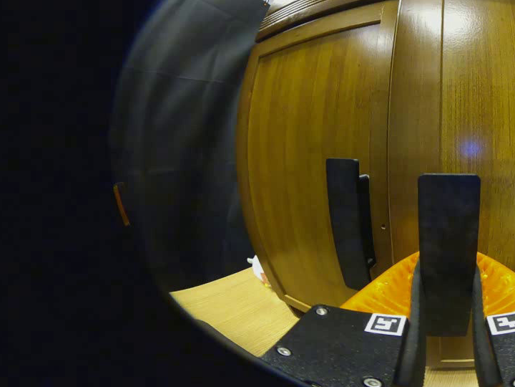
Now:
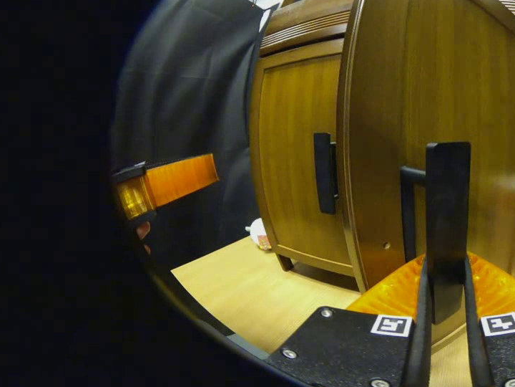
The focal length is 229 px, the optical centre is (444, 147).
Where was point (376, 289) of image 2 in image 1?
on the gripper
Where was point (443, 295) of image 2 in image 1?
on the gripper
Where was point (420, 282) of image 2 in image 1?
on the gripper
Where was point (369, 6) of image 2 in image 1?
moved
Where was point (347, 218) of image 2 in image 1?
moved
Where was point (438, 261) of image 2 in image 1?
on the gripper
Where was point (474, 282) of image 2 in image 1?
on the gripper
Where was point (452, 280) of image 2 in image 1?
on the gripper
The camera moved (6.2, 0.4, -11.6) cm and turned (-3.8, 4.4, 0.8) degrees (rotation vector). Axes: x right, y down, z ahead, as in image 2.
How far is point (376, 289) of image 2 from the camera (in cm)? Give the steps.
In image 1: it moves with the camera, so can't triangulate
Estimated depth ≈ 9.0 cm
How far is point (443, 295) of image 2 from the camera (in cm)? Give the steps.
In image 1: it moves with the camera, so can't triangulate
Estimated depth ≈ 10.6 cm
